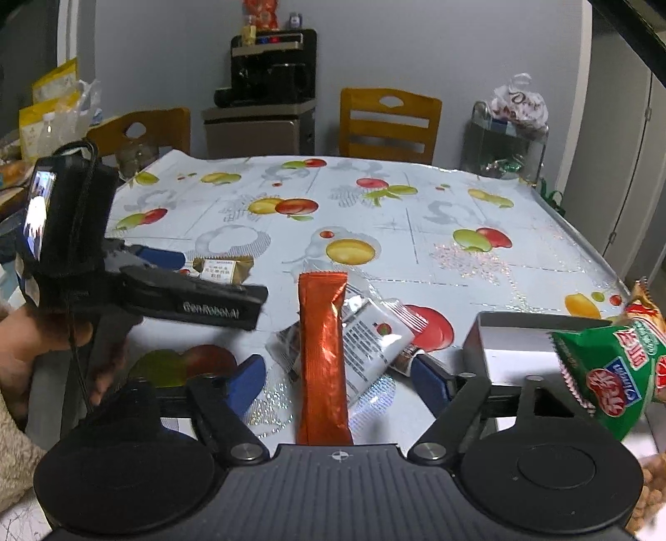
What distance separates point (x=449, y=223) from the camera? Around 419 millimeters
From where this photo was taken, how far away is point (x=101, y=393)? Around 154 millimeters
How far is point (x=216, y=221) from where the picture was taken? Around 402 millimeters
Let me know the depth of point (x=413, y=224). Around 406 millimeters
whether point (x=465, y=95) is farther from the viewer than point (x=192, y=333)
True or false? True
Guess how far point (x=257, y=193) is from the lens. Around 478 millimeters
Point (x=413, y=224) is how far from point (x=449, y=223)? Around 58 millimeters
